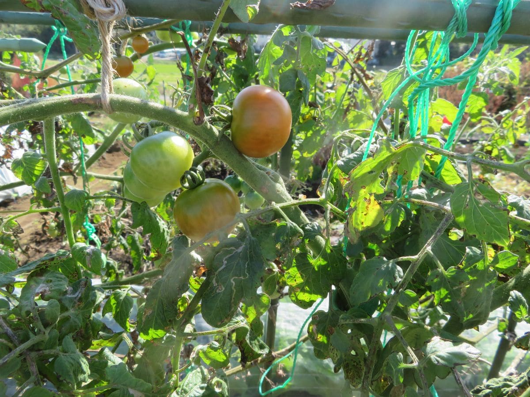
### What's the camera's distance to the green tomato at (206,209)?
The green tomato at (206,209) lies at roughly 0.420m from the camera.

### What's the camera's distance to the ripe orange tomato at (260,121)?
The ripe orange tomato at (260,121) lies at roughly 0.405m from the camera.

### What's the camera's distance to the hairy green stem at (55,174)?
The hairy green stem at (55,174) lies at roughly 0.497m from the camera.

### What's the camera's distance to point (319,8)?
Point (319,8) lies at roughly 0.368m from the camera.

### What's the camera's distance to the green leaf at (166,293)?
The green leaf at (166,293) lies at roughly 0.384m from the camera.

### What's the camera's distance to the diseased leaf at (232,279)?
The diseased leaf at (232,279) lies at roughly 0.374m from the camera.

